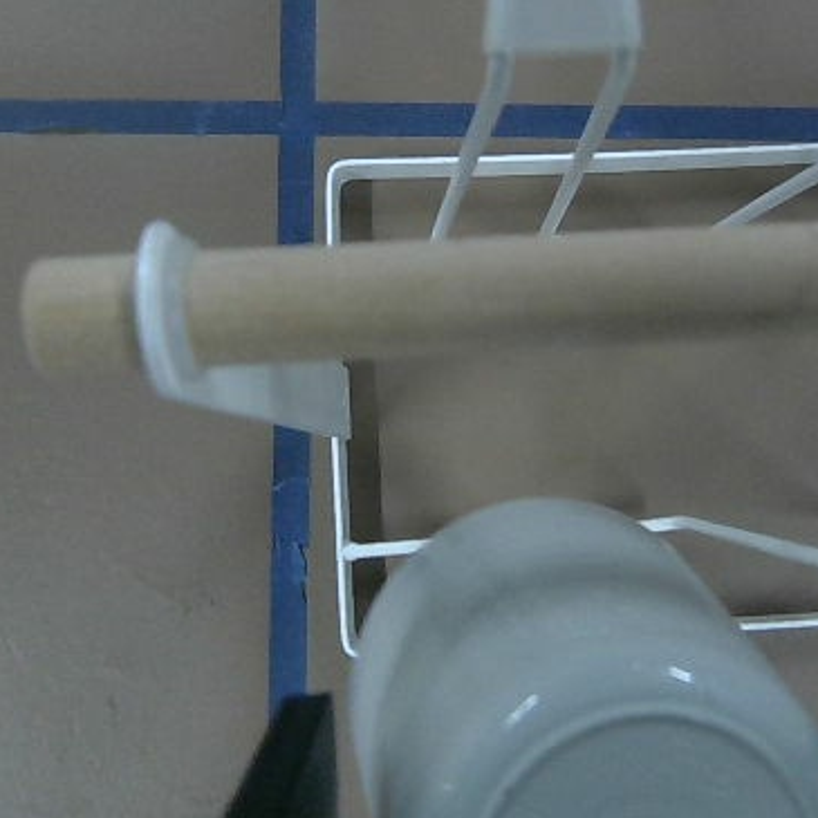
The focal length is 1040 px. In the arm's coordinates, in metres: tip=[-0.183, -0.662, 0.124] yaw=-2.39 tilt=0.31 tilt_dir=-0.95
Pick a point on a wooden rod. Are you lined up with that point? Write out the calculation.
Wooden rod: at (364, 301)
Going straight down, the gripper lands at: (596, 727)
Offset right in the picture ~ -0.030 m
Offset up in the picture ~ 0.054 m
Picture right, in the arm's axes = (cos(yaw), sin(yaw)) = (cos(-2.39), sin(-2.39)) = (-0.731, -0.683)
Picture up, in the arm's axes = (-sin(yaw), cos(yaw)) = (0.683, -0.731)
Move = offset right * picture right + offset up * picture up = -0.030 * (-0.731, -0.683) + 0.054 * (0.683, -0.731) = (0.059, -0.019) m
New position = tip + move = (-0.183, -0.662) + (0.059, -0.019) = (-0.124, -0.681) m
Length of the move = sqrt(0.059**2 + (-0.019)**2) = 0.062 m
Lined up (within 0.02 m)? 0.062 >= 0.02, so no
